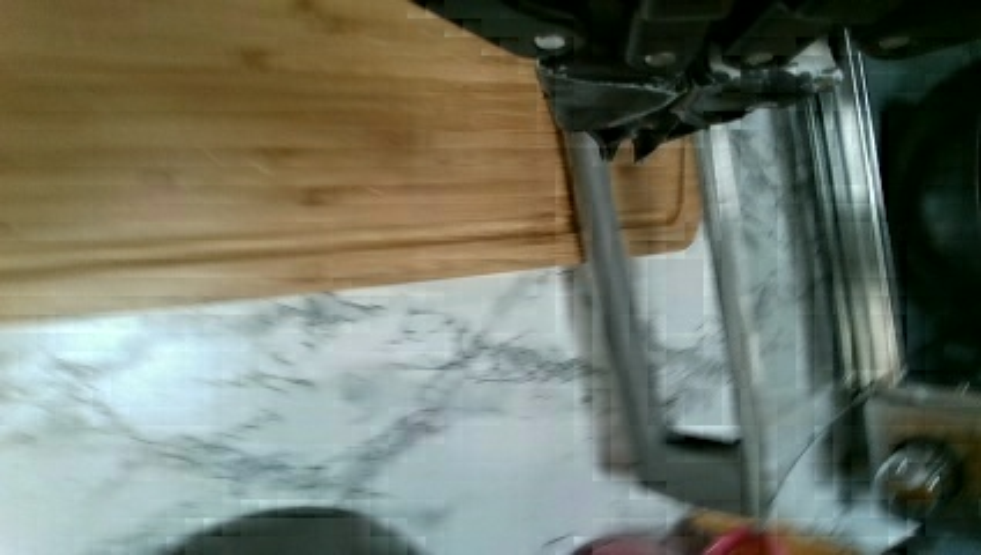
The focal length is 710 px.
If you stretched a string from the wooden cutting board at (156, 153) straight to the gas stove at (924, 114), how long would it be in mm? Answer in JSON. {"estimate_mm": 422}
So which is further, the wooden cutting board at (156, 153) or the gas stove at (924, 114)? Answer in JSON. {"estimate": "gas stove"}
